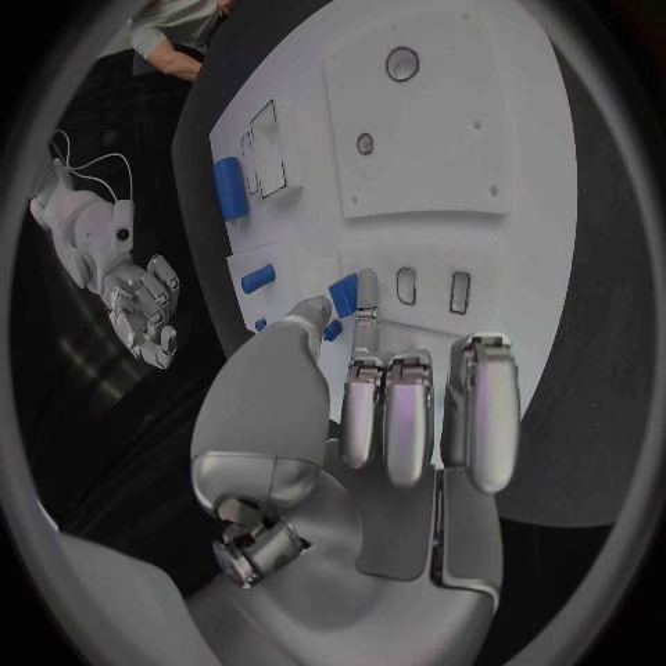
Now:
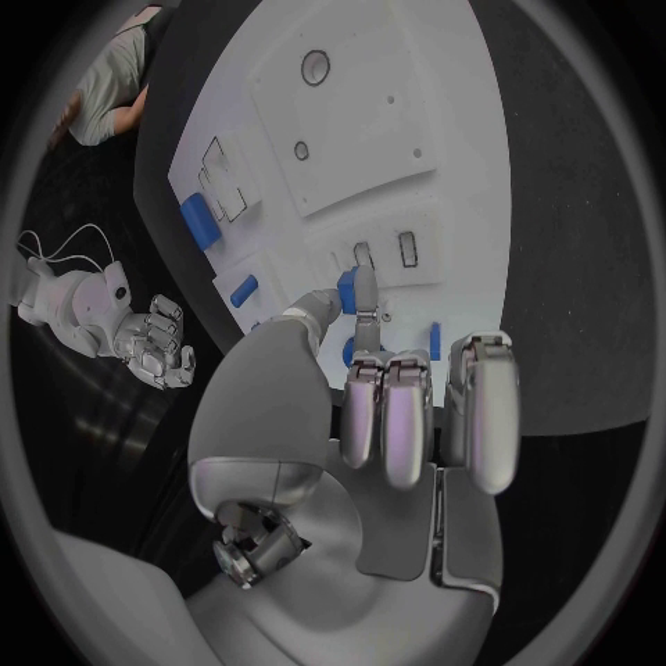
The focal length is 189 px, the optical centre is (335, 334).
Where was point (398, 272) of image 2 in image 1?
[442, 315]
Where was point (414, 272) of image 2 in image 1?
[459, 320]
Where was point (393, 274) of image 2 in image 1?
[435, 315]
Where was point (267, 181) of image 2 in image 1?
[315, 166]
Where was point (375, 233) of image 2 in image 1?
[427, 263]
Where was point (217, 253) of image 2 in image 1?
[239, 229]
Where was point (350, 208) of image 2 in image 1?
[404, 226]
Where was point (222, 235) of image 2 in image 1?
[250, 211]
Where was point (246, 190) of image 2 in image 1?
[290, 168]
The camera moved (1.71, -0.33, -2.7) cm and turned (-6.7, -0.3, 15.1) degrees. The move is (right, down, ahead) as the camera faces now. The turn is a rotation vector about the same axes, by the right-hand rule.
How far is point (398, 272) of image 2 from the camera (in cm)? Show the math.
Match in image 1: (442, 315)
Lens distortion: too large to triangulate
Depth ≈ 14.1 cm
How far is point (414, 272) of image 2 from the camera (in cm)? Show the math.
Match in image 1: (459, 320)
Lens distortion: too large to triangulate
Depth ≈ 13.6 cm
